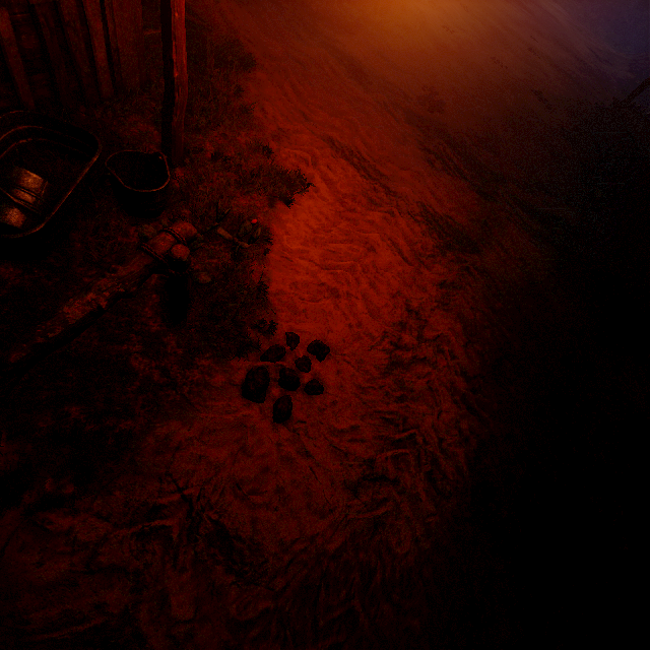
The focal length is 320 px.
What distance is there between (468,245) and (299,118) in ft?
10.5

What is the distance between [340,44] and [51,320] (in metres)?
7.77

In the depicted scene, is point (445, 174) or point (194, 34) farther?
point (445, 174)

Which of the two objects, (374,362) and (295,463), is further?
(374,362)

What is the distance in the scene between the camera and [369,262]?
3.99 meters

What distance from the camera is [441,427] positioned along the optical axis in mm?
3295

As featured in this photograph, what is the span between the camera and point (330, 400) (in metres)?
2.94

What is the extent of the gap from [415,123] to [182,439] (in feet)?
22.1

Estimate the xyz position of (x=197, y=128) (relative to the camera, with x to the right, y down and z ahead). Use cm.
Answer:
(-154, -237, 391)

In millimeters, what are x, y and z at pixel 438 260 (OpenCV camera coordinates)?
(1586, -903, 4551)

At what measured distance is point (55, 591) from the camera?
5.99ft

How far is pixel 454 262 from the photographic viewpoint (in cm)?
467

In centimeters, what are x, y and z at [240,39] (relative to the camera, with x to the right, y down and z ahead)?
(-127, -429, 488)

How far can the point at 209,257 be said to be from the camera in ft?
10.4

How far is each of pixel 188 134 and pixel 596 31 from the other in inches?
1525

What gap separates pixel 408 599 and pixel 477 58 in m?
13.3

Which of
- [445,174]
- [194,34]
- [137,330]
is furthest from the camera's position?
[445,174]

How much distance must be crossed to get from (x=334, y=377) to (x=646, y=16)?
42.8 metres

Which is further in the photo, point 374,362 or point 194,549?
point 374,362

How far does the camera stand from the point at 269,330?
9.93 feet

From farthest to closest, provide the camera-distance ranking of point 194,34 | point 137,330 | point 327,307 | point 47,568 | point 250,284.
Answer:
1. point 194,34
2. point 327,307
3. point 250,284
4. point 137,330
5. point 47,568

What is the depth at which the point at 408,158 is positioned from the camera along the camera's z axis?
18.1ft

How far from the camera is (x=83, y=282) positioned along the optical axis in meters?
2.60
